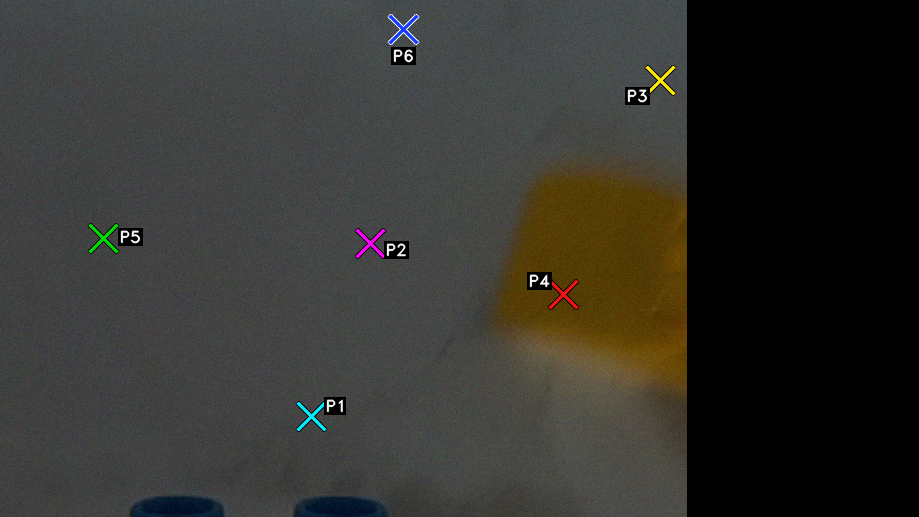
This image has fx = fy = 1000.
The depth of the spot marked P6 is 199 mm.
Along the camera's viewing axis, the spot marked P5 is 183 mm out.
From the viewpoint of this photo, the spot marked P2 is 191 mm away.
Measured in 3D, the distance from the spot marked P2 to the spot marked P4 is 37 mm.
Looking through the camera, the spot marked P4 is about 181 mm away.
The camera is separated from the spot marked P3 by 206 mm.
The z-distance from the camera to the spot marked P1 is 185 mm.
